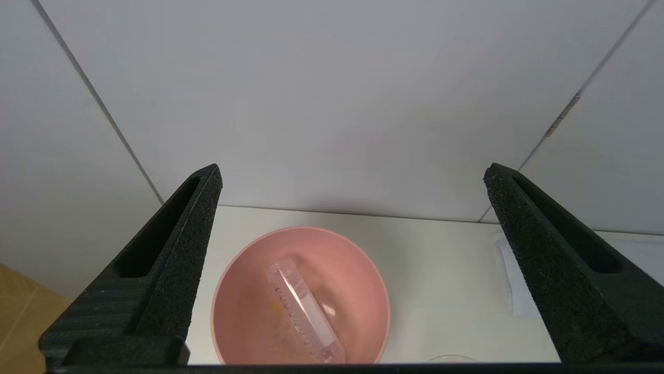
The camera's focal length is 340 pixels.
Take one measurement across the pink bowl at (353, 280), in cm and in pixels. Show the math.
True size ≈ 14.9 cm
Edge pixels: (215, 295), (388, 295)
Size in the image = 388 - 215 = 173 px
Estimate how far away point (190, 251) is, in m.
0.091
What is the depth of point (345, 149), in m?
0.328
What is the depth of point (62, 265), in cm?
60.3
